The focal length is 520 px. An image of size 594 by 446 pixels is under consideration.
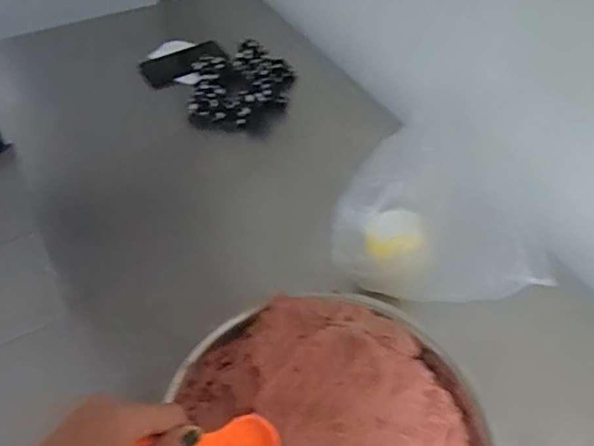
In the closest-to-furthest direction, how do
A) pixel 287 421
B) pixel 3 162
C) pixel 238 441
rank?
pixel 238 441 < pixel 287 421 < pixel 3 162

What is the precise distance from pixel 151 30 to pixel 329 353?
1.57 metres

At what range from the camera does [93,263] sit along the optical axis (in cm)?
173.3

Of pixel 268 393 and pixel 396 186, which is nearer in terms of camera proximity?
pixel 268 393

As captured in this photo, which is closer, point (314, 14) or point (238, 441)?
point (238, 441)

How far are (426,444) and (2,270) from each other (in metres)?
1.57

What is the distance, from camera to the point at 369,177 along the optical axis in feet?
2.12

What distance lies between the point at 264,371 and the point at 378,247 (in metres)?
0.24

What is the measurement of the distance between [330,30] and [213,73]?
83.0 cm

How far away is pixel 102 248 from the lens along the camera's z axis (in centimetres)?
172.8

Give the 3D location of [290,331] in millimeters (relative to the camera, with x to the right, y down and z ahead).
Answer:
(-6, 97, 469)

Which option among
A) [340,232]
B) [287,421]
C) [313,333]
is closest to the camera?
[287,421]

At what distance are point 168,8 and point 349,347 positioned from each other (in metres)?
1.53

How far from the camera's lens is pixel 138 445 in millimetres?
325

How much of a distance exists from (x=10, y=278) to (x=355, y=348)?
150.8 cm

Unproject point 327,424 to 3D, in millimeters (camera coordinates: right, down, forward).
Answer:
(24, 158, 409)

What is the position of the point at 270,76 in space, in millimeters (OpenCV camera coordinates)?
(-47, -255, 910)

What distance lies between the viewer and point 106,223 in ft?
5.60

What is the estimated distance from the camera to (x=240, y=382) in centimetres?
43.5

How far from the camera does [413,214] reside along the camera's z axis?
62.9 cm

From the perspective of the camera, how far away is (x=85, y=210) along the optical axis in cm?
171.0

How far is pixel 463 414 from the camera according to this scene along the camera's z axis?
0.48 meters

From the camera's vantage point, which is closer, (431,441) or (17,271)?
(431,441)
